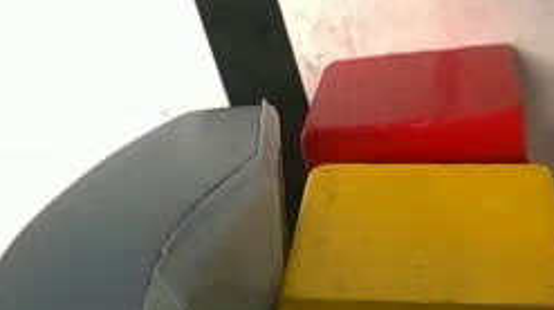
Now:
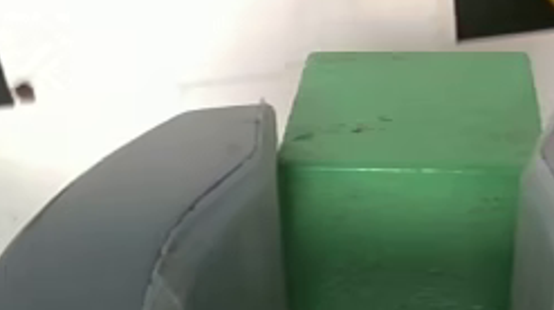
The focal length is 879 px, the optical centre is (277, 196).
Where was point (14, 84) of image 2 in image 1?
out of view
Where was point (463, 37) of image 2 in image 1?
out of view
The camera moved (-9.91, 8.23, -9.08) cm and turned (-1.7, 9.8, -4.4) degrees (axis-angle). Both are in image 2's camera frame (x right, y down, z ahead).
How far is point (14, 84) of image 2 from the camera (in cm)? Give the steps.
Same point in image 1: out of view, so can't triangulate
Estimated depth ≈ 33.4 cm
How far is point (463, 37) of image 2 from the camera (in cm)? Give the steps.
Same point in image 1: out of view, so can't triangulate
Estimated depth ≈ 31.7 cm
